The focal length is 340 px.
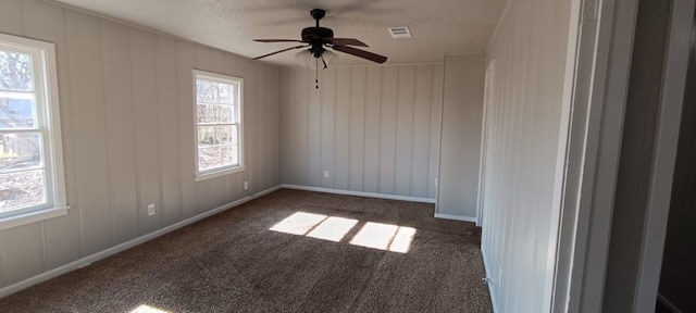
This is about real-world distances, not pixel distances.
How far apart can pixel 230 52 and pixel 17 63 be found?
2461mm

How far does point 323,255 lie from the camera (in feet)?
11.4

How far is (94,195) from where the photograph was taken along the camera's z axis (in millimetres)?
3254

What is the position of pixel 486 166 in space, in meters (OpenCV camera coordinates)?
(1.59, 0.12, 3.90)

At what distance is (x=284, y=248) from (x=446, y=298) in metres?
1.75

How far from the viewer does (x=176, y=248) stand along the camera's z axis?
360cm

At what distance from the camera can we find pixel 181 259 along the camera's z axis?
334cm

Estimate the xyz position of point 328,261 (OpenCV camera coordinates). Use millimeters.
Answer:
(-186, 1028, 3332)

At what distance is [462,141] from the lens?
15.2ft

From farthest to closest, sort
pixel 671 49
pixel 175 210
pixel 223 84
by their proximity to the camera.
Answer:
pixel 223 84
pixel 175 210
pixel 671 49

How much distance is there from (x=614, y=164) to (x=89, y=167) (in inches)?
153

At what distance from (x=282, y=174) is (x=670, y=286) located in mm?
5517

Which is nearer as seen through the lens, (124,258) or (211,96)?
(124,258)

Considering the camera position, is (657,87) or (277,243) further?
(277,243)

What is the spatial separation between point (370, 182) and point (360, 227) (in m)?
1.74

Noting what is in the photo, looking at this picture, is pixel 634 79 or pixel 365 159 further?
pixel 365 159

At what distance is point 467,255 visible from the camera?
353 cm

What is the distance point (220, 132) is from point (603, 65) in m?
4.89

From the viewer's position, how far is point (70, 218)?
307 centimetres

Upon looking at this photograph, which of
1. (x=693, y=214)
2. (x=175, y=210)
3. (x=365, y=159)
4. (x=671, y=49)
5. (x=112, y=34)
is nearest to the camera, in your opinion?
(x=671, y=49)

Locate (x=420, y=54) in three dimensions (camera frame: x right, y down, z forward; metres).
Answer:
(1.01, -1.42, 4.74)

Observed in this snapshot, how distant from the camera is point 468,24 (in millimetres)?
3158

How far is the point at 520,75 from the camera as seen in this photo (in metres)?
1.92
